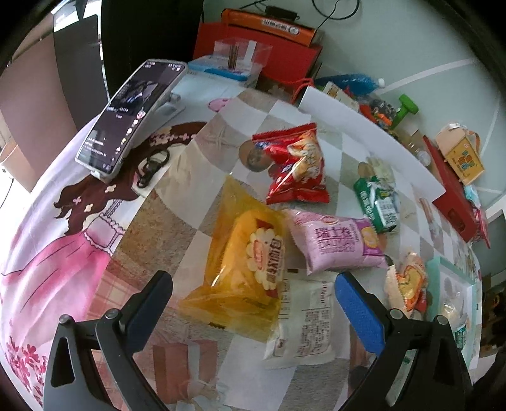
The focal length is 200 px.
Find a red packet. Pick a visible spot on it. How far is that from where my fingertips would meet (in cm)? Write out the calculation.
Where the fingertips would meet: at (251, 268), depth ≈ 13.1 cm
Red packet: at (294, 149), depth ≈ 16.1 cm
Ahead = object depth - fingertip depth = 16.1 - 13.1 = 3.0 cm
Right of the fingertips ≈ 3.7 cm
Down from the fingertips ≈ -9.5 cm
Total distance = sqrt(ahead^2 + right^2 + down^2) = sqrt(3.0^2 + 3.7^2 + (-9.5)^2) = 10.6 cm
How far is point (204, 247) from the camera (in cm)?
15.5
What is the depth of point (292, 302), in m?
0.134
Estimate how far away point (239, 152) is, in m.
0.208
